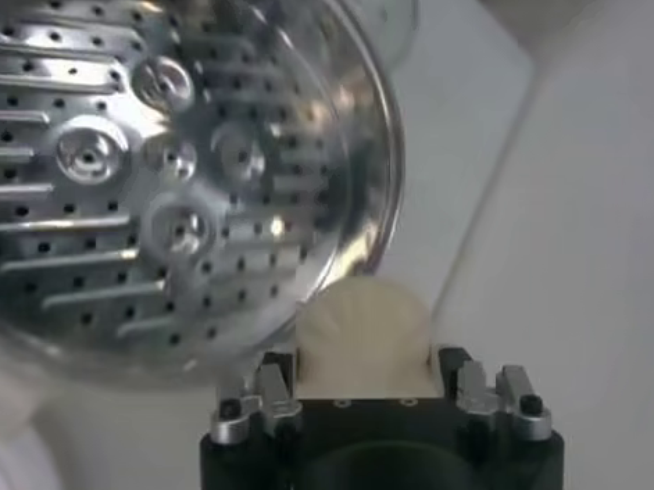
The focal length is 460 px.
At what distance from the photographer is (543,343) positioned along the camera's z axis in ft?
1.457

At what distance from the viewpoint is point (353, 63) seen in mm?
339

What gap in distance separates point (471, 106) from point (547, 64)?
0.207 meters

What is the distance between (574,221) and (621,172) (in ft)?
0.238

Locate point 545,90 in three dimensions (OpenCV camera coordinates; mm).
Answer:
(351, -248, 723)

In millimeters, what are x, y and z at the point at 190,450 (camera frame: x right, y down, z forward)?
(-128, 193, 430)

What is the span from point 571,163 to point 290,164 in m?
0.403

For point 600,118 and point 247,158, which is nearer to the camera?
point 247,158

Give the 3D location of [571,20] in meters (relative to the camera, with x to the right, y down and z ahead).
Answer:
(0.436, -0.401, 0.798)

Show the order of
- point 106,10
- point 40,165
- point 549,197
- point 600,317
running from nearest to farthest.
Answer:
point 40,165
point 106,10
point 600,317
point 549,197

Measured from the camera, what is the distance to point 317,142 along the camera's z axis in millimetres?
367

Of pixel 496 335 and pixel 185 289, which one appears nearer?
pixel 185 289

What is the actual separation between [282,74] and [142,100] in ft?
0.357

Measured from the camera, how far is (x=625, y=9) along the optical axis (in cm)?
68.4

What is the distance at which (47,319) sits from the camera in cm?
28.2

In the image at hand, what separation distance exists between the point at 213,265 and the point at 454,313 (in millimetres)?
354

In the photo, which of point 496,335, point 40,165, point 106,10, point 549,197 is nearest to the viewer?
point 40,165

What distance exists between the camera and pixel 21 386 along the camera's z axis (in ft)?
0.736

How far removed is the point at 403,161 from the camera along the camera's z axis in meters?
0.323

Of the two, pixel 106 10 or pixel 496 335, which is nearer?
pixel 106 10

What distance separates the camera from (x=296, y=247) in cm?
35.0

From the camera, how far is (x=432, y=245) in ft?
1.992

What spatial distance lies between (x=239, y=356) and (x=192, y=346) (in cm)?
4.4
